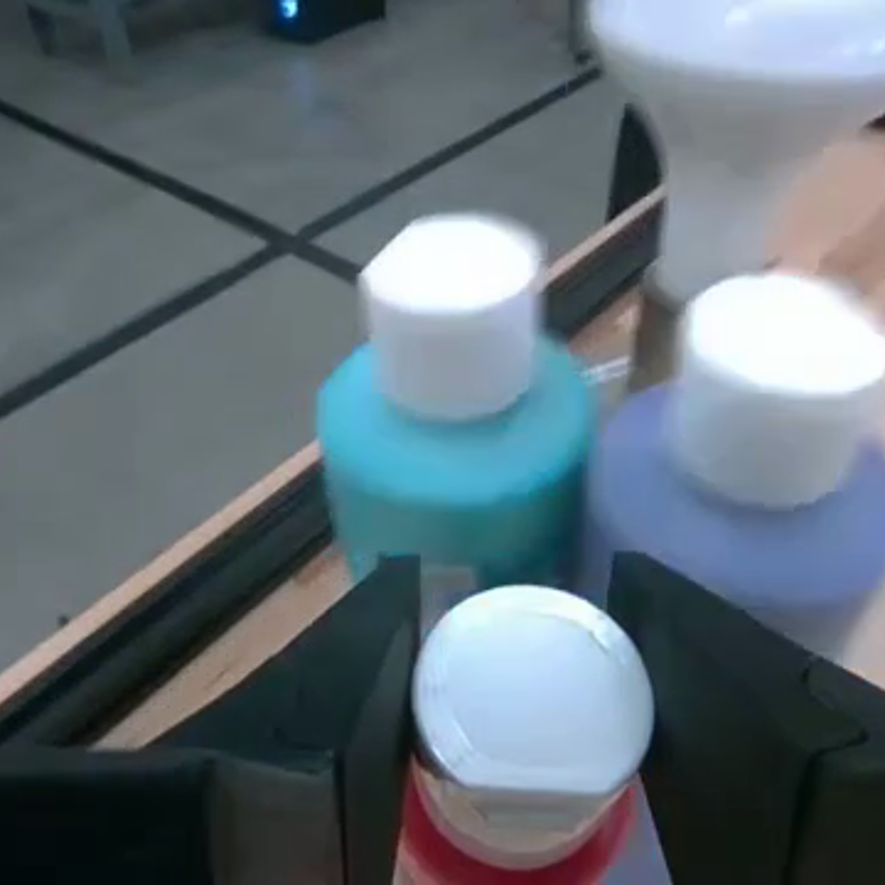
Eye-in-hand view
**How far does the teal bottle at x=458, y=421 sit from the white cap at x=453, y=279?
(1) 2.3cm
(2) 1.3cm**
1

**How wide is the white cap at x=453, y=279, so I know how far to open the claw? Report lengths in centimeters.**
2.6cm

**Checking: how far is the teal bottle at x=458, y=421 from my camera right now?
(1) 12.9cm
(2) 9.2cm**
1

